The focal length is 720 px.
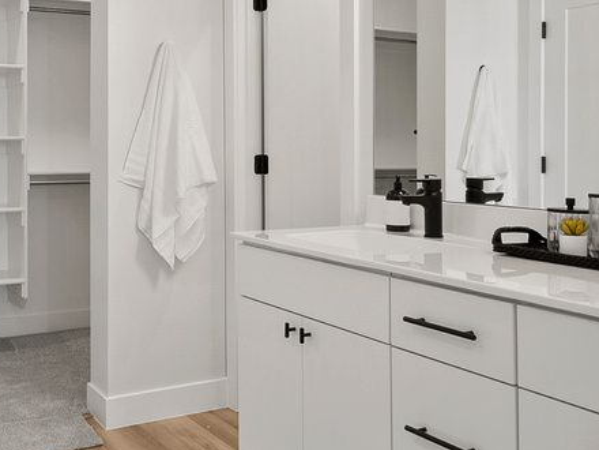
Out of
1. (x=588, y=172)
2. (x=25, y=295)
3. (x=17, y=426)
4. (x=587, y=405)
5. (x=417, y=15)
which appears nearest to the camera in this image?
(x=587, y=405)

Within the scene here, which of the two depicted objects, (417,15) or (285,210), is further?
(285,210)

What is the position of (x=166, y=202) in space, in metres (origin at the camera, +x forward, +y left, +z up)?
(3.04, 0.57, 0.10)

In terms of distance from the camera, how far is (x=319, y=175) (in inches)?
132

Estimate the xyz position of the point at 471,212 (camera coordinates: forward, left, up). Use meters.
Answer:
(2.29, -0.49, 0.05)

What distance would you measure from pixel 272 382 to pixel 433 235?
0.67m

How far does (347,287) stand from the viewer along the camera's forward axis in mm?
1842

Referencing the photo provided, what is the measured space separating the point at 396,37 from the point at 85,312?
2900mm

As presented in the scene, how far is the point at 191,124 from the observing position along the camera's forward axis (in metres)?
3.03

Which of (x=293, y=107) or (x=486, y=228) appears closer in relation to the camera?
(x=486, y=228)

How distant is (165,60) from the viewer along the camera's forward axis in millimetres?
2998

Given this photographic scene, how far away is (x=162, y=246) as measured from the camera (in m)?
3.05

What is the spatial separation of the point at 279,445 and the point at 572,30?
1348mm

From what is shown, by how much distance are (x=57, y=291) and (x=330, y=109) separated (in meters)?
2.18

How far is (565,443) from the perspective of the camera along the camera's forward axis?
1.38 m

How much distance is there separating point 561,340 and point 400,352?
41 cm

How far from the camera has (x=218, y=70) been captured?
3.24 m

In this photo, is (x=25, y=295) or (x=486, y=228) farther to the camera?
(x=25, y=295)

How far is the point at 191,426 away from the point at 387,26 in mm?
1820

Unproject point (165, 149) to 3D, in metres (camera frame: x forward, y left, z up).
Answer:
(2.98, 0.57, 0.32)

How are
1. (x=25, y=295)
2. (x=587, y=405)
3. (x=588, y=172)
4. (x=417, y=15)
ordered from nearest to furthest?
(x=587, y=405) < (x=588, y=172) < (x=417, y=15) < (x=25, y=295)

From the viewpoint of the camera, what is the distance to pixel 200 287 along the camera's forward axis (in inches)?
129

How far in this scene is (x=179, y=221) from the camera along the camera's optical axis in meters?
3.09
